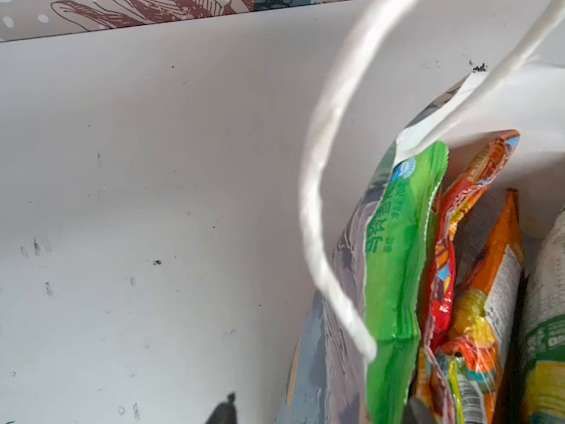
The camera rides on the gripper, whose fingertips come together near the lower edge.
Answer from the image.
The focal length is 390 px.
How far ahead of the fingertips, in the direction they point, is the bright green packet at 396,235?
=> 9 centimetres
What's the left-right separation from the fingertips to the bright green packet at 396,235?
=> 4 centimetres right
